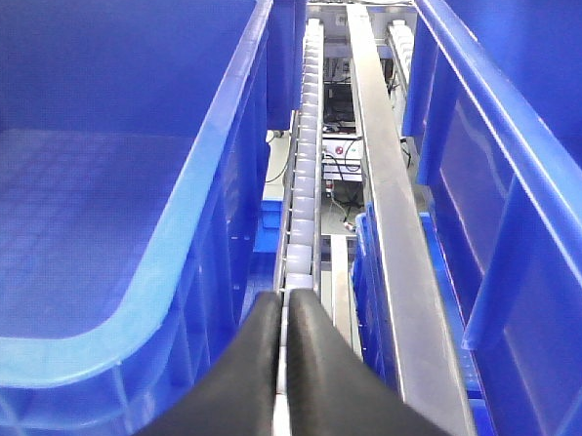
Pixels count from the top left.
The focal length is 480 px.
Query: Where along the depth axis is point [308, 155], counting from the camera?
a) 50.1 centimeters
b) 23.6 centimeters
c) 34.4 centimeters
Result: a
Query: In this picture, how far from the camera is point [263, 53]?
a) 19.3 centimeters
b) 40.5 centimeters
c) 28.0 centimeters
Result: b
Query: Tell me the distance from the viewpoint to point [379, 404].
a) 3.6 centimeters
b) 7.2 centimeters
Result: b
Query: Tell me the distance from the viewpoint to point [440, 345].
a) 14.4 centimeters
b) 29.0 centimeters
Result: b
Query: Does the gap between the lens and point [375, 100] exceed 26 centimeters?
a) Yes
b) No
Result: a
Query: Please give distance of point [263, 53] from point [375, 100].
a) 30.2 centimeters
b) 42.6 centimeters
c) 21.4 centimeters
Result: c
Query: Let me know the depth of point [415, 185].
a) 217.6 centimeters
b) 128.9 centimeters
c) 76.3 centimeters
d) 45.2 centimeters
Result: d
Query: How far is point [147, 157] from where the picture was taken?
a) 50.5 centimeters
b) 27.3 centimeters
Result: a
